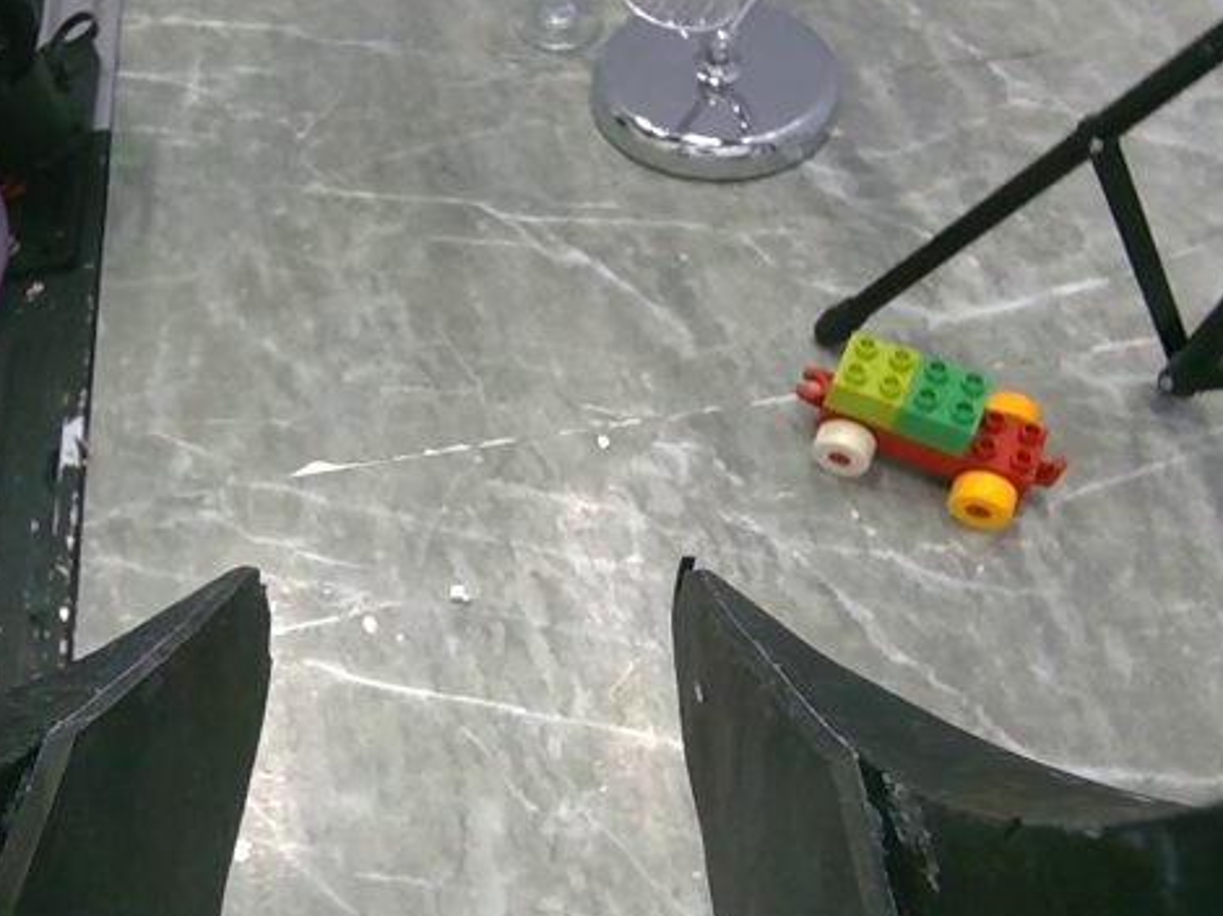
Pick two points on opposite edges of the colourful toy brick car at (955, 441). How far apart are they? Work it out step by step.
Actual span ≈ 11.9 cm
Opposite edges: (802, 381), (1056, 481)
Span in pixels = √((1056 − 802)² + (481 − 381)²) = 273 px
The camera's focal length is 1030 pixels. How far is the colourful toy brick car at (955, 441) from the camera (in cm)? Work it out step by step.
Depth = focal length × actual span / span in pixels = 1030 × 11.9 / 273 = 44.9 cm
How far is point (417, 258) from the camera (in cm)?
56.4
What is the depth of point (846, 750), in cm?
8.2
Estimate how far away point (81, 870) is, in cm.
8.6
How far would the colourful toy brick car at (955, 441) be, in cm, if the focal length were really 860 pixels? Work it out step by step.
Depth = focal length × actual span / span in pixels = 860 × 11.9 / 273 = 37.5 cm
